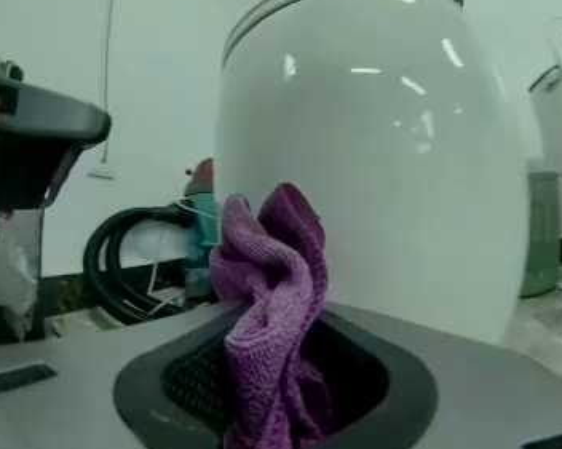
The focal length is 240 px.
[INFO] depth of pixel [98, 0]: 0.443 m
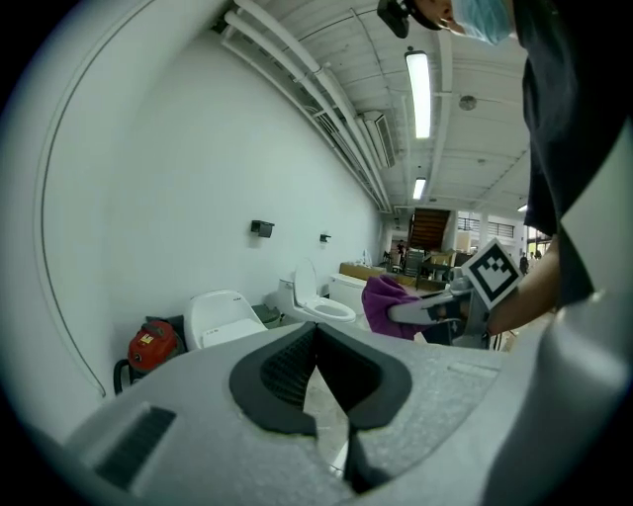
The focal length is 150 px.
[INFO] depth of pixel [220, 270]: 1.030 m
